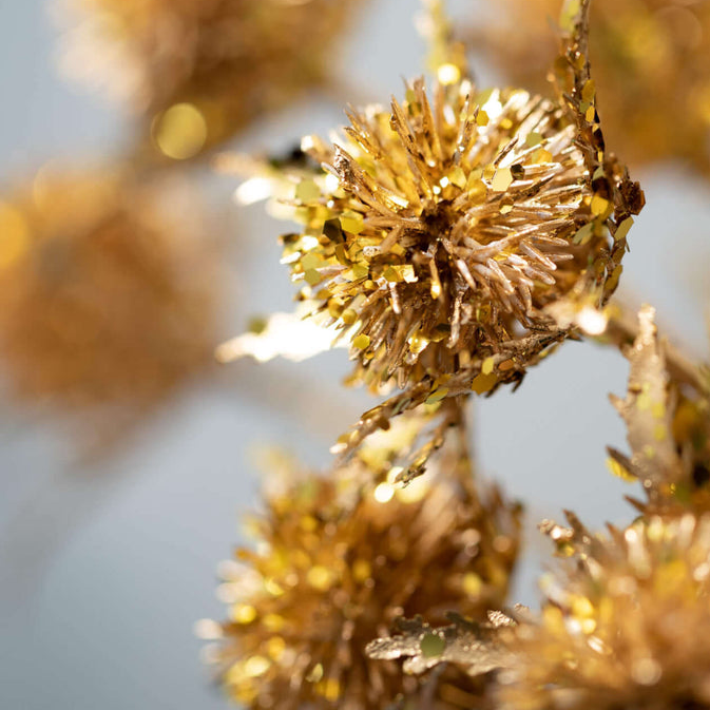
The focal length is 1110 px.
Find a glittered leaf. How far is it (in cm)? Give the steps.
Pixel: (445, 645)
Edge pixels: (366, 648), (507, 652)
Size in the image = sqrt((507 - 366)^2 + (652 - 648)^2) = 141 px
Actual size ≈ 1.1 cm
Distance from the camera = focal length * actual size / size in the image = 1110 * 1.1 / 141 = 8.7 cm
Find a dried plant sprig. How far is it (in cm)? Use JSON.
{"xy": [465, 221], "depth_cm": 8.2}
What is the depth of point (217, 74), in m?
0.160
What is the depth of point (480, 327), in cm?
8.1
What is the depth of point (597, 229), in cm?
8.0
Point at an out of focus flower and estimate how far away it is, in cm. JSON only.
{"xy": [644, 20], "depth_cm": 14.0}
